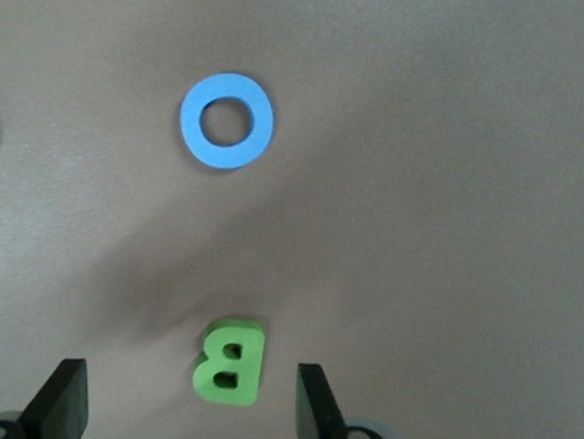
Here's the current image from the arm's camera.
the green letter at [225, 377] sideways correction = 1.1 centimetres to the right.
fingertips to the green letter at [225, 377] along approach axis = 3.2 centimetres.
